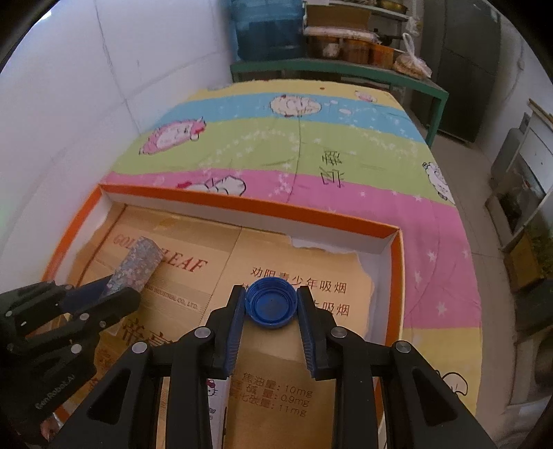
**Question:** Say the depth of the block at (138, 264). Report lengths in mm. No need to be exact. Format: JSON
**Answer:** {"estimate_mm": 133}

**Question:** How far off is pixel (410, 244) from whoever took this picture? Report lengths in mm. No need to be exact. Format: JSON
**Answer:** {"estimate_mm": 150}

**Question:** Between pixel (153, 155) and the blue bottle cap at (271, 305), which is at greater depth? Format: JSON
**Answer:** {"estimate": "pixel (153, 155)"}

**Question:** How far does the camera sit from the tray at (394, 276)? Report lengths in mm. No need to be exact. Format: JSON
**Answer:** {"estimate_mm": 110}

**Question:** The tray at (394, 276) to the blue bottle cap at (271, 305), how far? Report lengths in mm. No need to be exact. Format: JSON
**Answer:** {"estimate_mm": 76}

**Question:** Where along the depth axis is pixel (169, 68), counting from the camera? Report lengths in mm. No need to be exact. Format: JSON
**Answer:** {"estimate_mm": 338}

**Question:** What's the distance from my viewpoint to pixel (284, 342)? Report lengths in mm. No need to be exact. Format: JSON
**Answer:** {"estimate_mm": 116}

